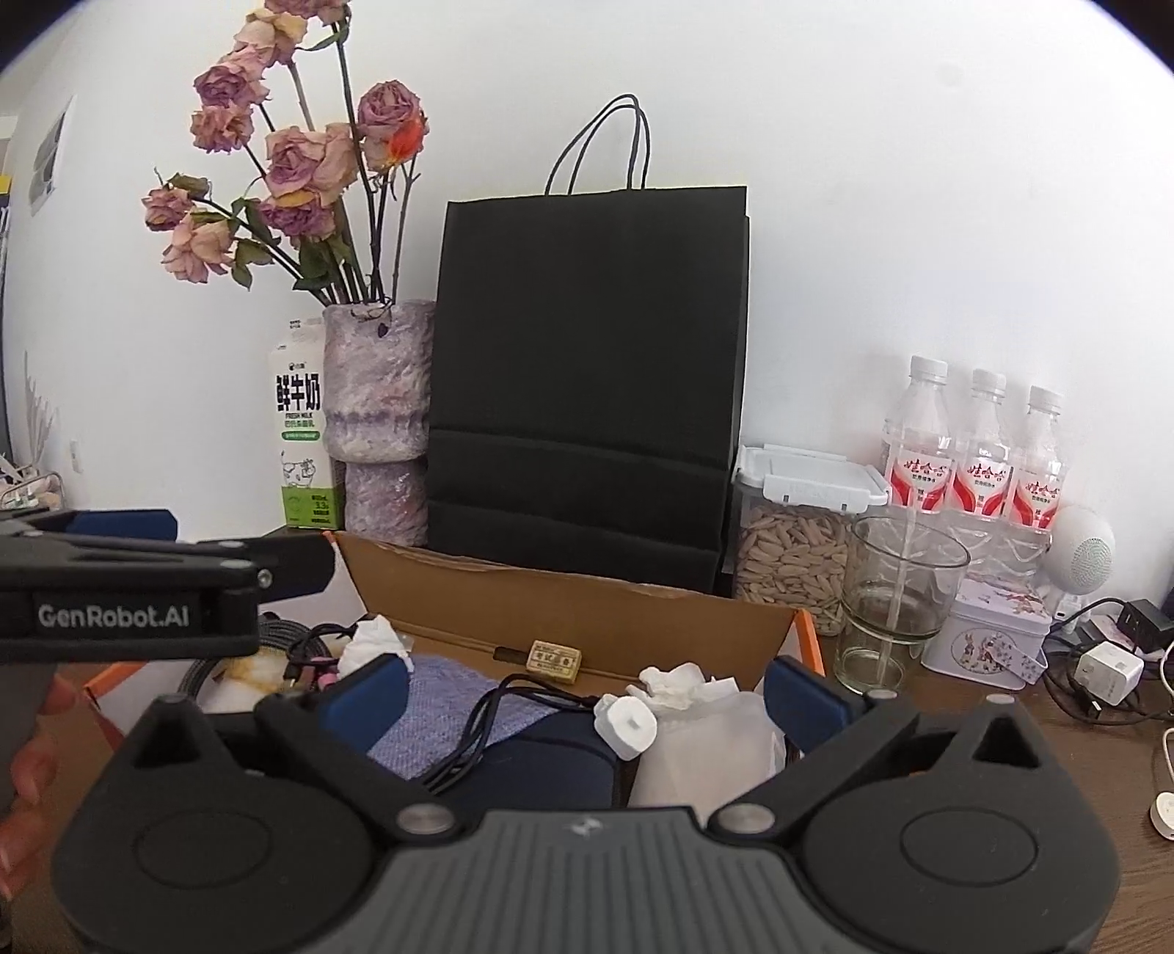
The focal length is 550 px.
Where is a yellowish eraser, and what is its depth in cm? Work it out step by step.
Location: (552, 660)
Edge pixels: (529, 653), (579, 669)
Size in pixels = √((579 − 529)² + (669 − 653)²) = 52 px
Real size ≈ 3.4 cm
Distance from the camera = focal length × real size / size in pixels = 550 × 3.4 / 52 = 36.0 cm
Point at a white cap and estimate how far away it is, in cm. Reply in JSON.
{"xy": [923, 369], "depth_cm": 36.9}
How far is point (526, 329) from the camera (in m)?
0.399
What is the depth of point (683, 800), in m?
0.198
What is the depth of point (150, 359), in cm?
73.4
